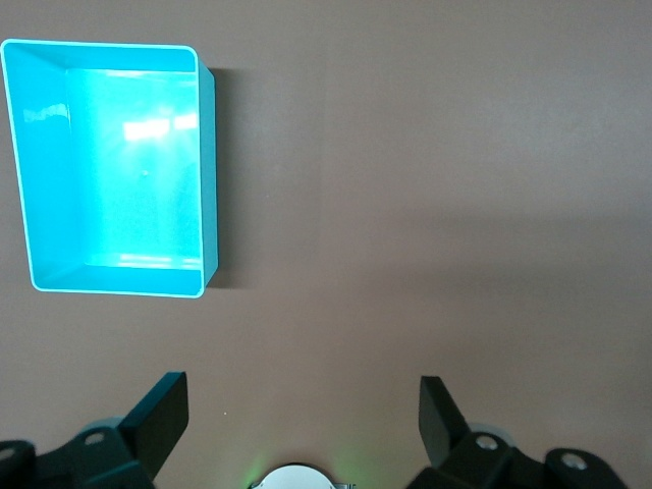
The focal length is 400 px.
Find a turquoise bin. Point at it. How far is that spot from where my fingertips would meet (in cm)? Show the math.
Where the fingertips would meet: pixel (304, 398), depth: about 16.4 cm
Turquoise bin: pixel (112, 121), depth: about 58.3 cm
Ahead = object depth - fingertip depth = 58.3 - 16.4 = 41.9 cm
Right of the fingertips: about -31.2 cm
Down from the fingertips: about -25.1 cm
Straight-line distance = sqrt(ahead^2 + right^2 + down^2) = sqrt(41.9^2 + (-31.2)^2 + (-25.1)^2) = 58.0 cm
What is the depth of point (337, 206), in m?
0.61
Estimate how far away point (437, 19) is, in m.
0.55
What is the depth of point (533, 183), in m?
0.60
